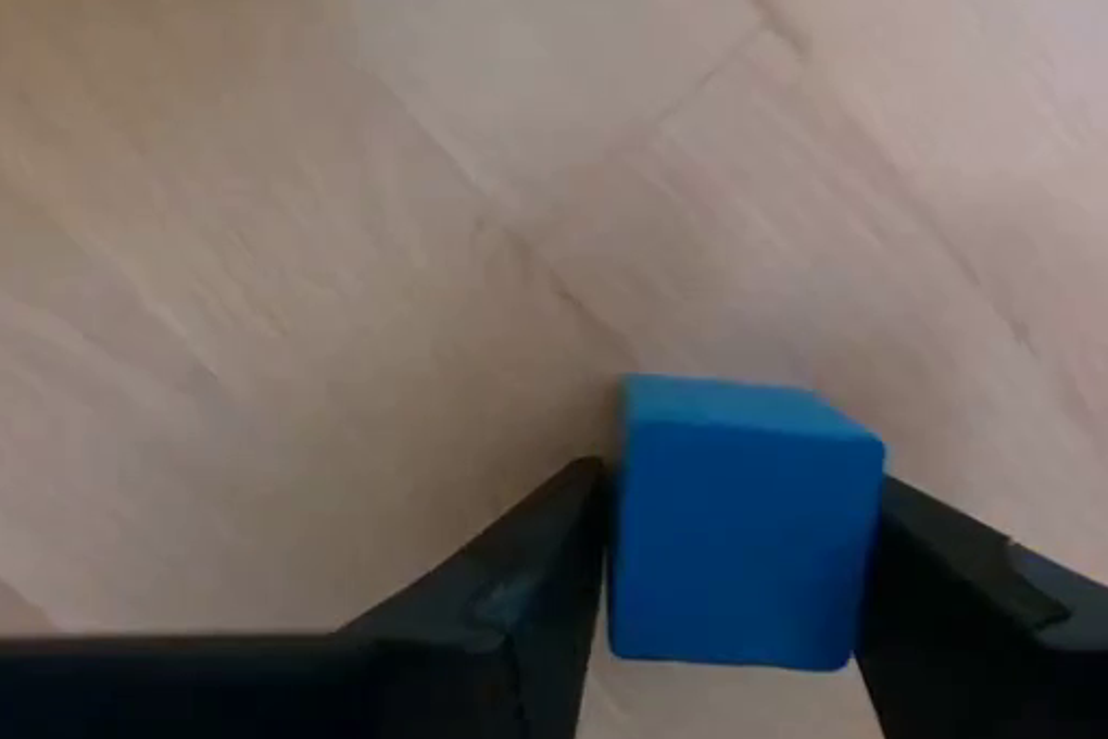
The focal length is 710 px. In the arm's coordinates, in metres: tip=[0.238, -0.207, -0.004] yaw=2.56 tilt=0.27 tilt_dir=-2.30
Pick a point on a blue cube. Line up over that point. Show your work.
Blue cube: at (737, 522)
Going straight down, the gripper lands at: (705, 500)
Error right in the image ≈ 0.000 m
Error up in the image ≈ 0.005 m (measured parallel to the ground, though from here the point appears below the landing spot)
Image right, in the arm's axes = (cos(yaw), sin(yaw)) = (cos(2.56), sin(2.56)) = (-0.836, 0.549)
Image up, in the arm's axes = (-sin(yaw), cos(yaw)) = (-0.549, -0.836)
Move = error right × image right + error up × image up = 0.000 × (-0.836, 0.549) + 0.005 × (-0.549, -0.836) = (-0.003, -0.004) m
Target = tip + move = (0.238, -0.207) + (-0.003, -0.004) = (0.235, -0.211) m
Distance to move = √((-0.003)² + (-0.004)²) = 0.005 m
Already lined up (within 0.02 m)? 0.005 < 0.02, so yes
